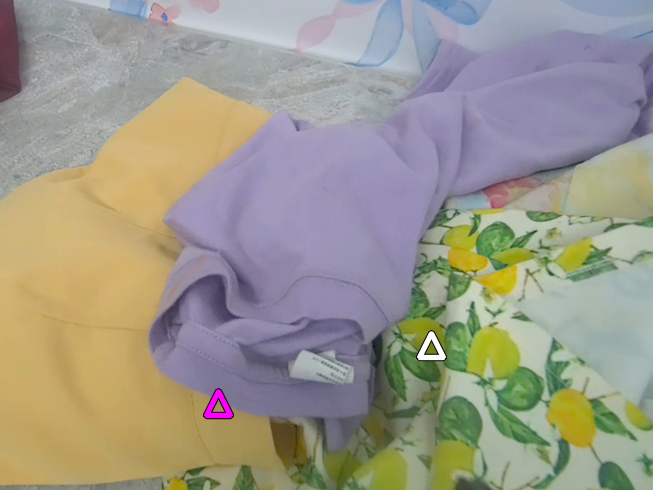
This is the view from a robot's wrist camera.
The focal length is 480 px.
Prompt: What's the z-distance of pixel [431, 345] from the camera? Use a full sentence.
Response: The distance from the camera to pixel [431, 345] is 0.280 m.

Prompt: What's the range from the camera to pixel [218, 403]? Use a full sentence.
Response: The distance between the lens and pixel [218, 403] is 0.218 m.

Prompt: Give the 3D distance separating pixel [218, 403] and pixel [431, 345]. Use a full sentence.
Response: Pixel [431, 345] lies at a distance from pixel [218, 403] of about 0.124 m.

